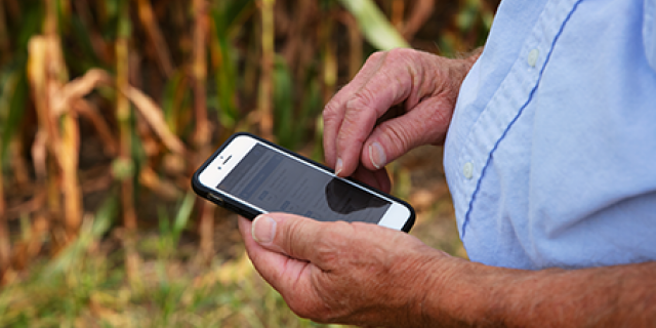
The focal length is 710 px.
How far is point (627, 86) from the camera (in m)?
0.303
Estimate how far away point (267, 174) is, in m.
0.445
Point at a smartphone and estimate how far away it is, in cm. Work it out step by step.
Pixel: (290, 186)
Edge pixels: (202, 165), (413, 216)
Apparent size = √((413 − 202)² + (216 − 165)²) = 217 px
Physical size ≈ 13.4 cm
Depth = focal length × physical size / apparent size = 710 × 13.4 / 217 = 43.8 cm
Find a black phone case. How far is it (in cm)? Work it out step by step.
Pixel: (255, 212)
Edge pixels: (192, 177), (413, 208)
Apparent size = √((413 − 192)² + (208 − 177)²) = 223 px
Physical size ≈ 13.4 cm
Depth = focal length × physical size / apparent size = 710 × 13.4 / 223 = 42.7 cm
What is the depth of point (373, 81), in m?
0.434
